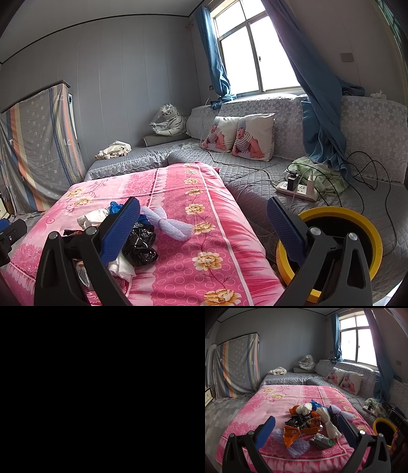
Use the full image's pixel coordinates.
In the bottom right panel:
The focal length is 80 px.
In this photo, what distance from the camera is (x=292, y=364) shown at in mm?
2372

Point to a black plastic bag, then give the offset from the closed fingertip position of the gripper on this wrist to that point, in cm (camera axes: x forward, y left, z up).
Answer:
(296, 420), offset (14.8, 3.8, -6.2)

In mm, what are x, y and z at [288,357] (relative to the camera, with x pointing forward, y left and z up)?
(2242, 565, 1159)

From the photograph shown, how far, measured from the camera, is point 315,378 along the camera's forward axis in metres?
1.651

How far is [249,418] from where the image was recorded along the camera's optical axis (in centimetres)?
29.2

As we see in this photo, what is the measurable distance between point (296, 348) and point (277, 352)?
0.649m

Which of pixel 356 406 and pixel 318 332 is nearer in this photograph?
pixel 356 406

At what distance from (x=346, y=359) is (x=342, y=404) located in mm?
1989

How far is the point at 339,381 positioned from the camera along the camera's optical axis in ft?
4.626

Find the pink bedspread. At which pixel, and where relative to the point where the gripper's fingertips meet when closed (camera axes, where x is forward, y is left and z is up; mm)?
(275, 402), offset (325, 189, -13)

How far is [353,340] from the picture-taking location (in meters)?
1.490

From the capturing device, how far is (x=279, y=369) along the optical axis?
6.207ft

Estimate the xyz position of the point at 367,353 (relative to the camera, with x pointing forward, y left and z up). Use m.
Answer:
(1.265, -1.473, 1.000)

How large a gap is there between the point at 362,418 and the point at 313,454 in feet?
1.111

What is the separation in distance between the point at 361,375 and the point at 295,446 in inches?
52.99

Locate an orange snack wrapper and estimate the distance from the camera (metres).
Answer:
(297, 433), 0.205 metres

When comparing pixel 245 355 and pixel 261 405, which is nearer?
pixel 261 405

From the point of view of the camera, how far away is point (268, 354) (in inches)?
77.22

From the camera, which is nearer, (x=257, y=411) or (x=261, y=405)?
(x=257, y=411)

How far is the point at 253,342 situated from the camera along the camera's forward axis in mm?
1247
